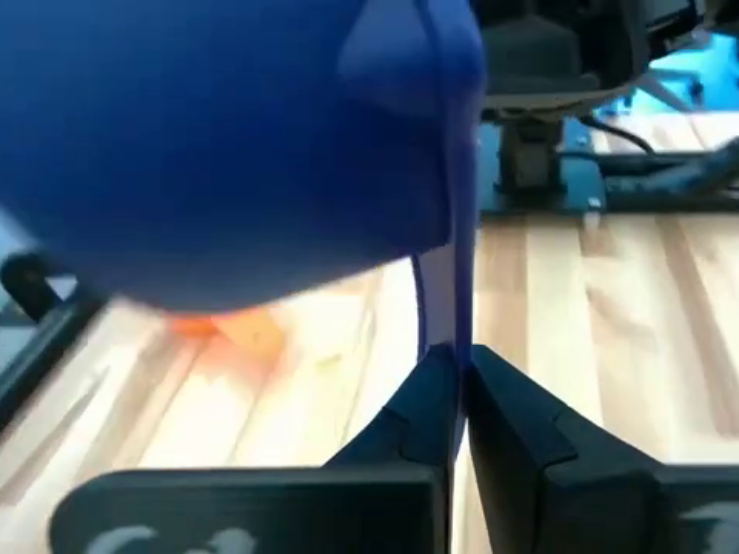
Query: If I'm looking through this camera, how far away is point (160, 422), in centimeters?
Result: roughly 36.8 cm
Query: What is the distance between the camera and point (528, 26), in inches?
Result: roughly 4.0 in
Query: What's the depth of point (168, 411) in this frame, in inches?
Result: roughly 14.8 in
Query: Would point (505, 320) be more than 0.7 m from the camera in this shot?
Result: nope
